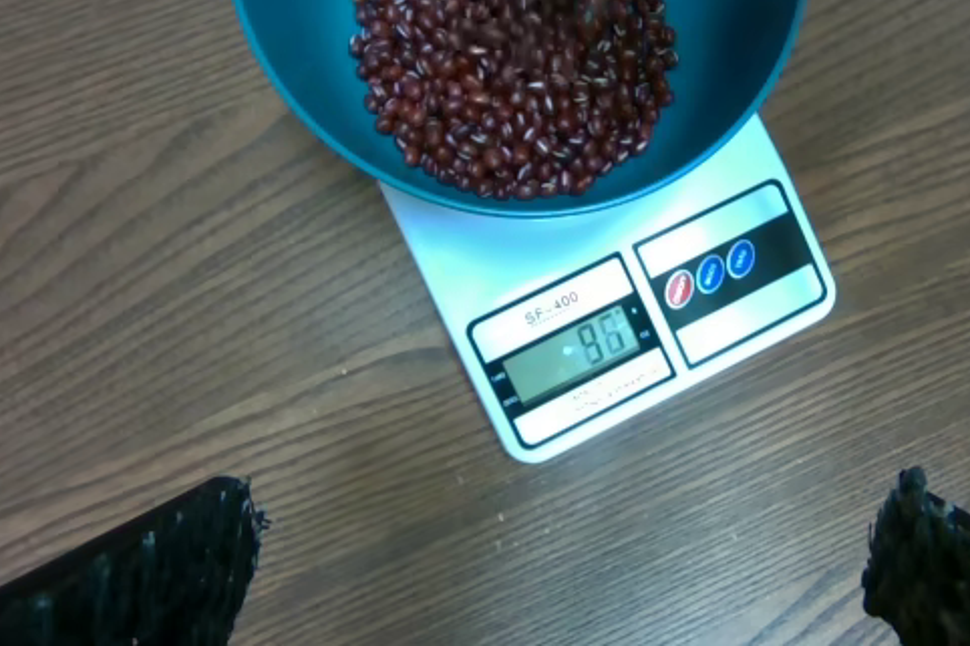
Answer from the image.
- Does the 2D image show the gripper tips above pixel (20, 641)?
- yes
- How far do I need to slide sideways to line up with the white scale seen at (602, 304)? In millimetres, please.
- right 11 mm
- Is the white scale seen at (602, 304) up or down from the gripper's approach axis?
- down
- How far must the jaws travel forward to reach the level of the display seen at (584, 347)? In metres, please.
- 0.152 m
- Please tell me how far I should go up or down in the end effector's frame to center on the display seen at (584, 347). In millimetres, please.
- down 64 mm
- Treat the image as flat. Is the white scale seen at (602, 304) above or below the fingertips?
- above
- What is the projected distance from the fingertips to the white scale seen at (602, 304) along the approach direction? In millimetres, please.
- 160 mm
